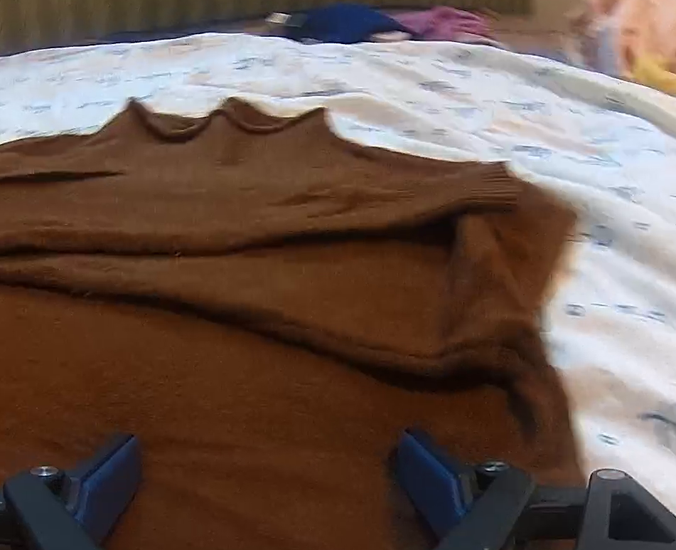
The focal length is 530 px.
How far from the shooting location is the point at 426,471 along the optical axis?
11.3cm

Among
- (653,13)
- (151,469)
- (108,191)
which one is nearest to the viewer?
(151,469)

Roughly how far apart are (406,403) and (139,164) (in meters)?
0.23

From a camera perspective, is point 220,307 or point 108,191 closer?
point 220,307

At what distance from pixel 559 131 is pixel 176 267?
1.019 ft

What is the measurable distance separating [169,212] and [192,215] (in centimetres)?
1.3

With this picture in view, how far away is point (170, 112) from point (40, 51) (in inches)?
14.56

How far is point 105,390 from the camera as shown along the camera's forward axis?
15.5cm

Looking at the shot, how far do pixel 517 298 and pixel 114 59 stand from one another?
0.51 meters

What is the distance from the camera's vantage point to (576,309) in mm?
195

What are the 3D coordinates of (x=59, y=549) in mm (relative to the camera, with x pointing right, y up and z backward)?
(-38, -38, -60)

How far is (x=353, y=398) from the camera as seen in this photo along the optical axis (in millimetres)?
157

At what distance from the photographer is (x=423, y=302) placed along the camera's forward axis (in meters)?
0.19

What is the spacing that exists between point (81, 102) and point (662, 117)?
20.25 inches

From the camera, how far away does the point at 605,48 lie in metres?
0.65

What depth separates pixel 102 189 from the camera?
265mm

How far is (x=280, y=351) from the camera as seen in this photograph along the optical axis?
0.17m

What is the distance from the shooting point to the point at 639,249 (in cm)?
22.7

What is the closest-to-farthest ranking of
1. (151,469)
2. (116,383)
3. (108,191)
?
(151,469) < (116,383) < (108,191)

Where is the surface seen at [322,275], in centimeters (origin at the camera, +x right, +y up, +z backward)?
(-0.6, 0.0, -20.4)

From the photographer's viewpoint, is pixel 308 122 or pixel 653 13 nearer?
pixel 308 122

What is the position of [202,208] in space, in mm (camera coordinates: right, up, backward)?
(-64, 33, -248)

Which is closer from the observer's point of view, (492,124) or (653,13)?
(492,124)
